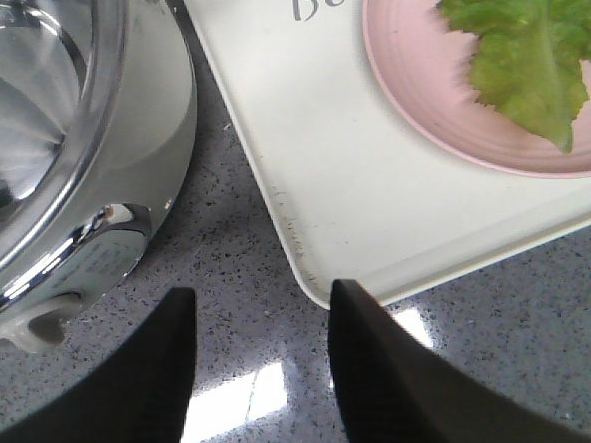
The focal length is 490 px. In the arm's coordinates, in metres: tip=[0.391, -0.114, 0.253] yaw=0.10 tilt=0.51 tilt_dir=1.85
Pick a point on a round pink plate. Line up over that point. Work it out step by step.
Round pink plate: at (418, 58)
Spot straight below the gripper: (281, 278)
Offset right in the image ≈ 0.085 m
Offset up in the image ≈ 0.137 m
Image right, in the arm's axes = (cos(yaw), sin(yaw)) = (cos(0.10), sin(0.10)) = (0.995, 0.100)
Image up, in the arm's axes = (-sin(yaw), cos(yaw)) = (-0.100, 0.995)
Move = offset right × image right + offset up × image up = 0.085 × (0.995, 0.100) + 0.137 × (-0.100, 0.995) = (0.071, 0.145) m
New position = tip + move = (0.391, -0.114) + (0.071, 0.145) = (0.462, 0.031) m
Length of the move = √(0.071² + 0.145²) = 0.161 m
Already lined up (within 0.02 m)? 0.161 ≥ 0.02, so no
